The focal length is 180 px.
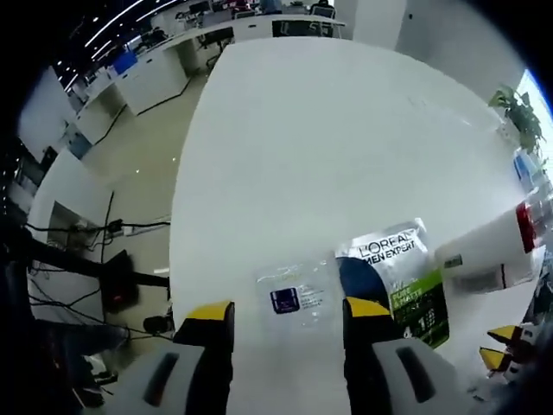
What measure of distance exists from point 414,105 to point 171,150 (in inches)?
61.32

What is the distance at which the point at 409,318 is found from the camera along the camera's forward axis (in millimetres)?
127

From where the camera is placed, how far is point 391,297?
138 millimetres

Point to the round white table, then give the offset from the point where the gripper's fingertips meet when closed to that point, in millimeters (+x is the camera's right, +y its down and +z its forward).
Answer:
(346, 147), offset (77, -137, 77)

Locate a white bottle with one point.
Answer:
[488,248]

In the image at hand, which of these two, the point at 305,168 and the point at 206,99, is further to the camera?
the point at 206,99

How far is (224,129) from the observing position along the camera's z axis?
0.723 ft

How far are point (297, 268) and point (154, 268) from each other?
1107 mm

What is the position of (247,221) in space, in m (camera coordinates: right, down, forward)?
(-0.035, 0.003, 0.171)

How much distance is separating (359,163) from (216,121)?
0.21 meters

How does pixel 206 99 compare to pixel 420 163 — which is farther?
pixel 206 99

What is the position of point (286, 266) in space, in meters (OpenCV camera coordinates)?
(0.001, 0.042, 0.155)

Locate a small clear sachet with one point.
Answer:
(295, 298)

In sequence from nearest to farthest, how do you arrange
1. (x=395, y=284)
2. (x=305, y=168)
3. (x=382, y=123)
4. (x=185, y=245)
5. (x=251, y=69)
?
(x=395, y=284) < (x=185, y=245) < (x=305, y=168) < (x=382, y=123) < (x=251, y=69)

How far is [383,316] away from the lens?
2.99 inches

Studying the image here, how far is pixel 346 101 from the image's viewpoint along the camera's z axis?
240mm

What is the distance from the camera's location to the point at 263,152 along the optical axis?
20.1 cm

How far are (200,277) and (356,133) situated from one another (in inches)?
9.80

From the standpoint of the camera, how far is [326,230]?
0.543ft

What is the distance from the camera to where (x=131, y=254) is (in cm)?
90.4
